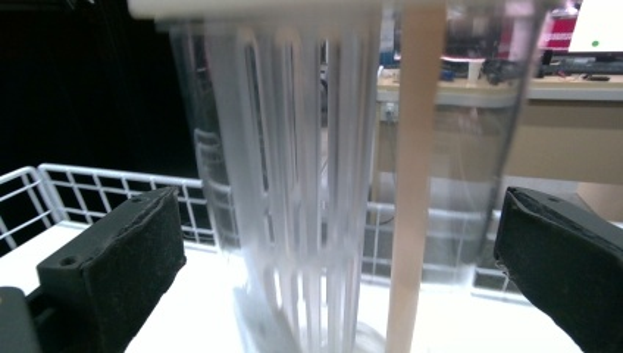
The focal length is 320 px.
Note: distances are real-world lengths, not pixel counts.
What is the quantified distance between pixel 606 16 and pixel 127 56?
197.5cm

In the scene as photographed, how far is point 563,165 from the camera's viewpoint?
1453 mm

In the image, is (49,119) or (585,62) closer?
(49,119)

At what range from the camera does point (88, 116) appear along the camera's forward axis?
1088 millimetres

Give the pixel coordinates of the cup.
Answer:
[454, 147]

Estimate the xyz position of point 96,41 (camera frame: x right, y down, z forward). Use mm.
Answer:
(-706, -447, 1043)

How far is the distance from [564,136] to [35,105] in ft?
6.585

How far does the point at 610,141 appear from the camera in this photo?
1343 mm

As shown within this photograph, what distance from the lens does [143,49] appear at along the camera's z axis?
3.596ft

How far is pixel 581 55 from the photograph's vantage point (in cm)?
147.9

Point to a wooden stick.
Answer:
(410, 183)

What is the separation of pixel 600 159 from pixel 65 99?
6.874 feet

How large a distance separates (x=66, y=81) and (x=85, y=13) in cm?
22.2

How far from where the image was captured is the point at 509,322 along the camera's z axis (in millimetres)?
188

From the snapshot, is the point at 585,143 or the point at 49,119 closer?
the point at 49,119

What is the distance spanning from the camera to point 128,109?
1.137 m

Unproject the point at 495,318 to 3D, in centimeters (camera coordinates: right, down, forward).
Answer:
(11.2, 8.5, 19.1)

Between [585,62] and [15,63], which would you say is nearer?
[15,63]

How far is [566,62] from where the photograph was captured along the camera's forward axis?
150.4 cm
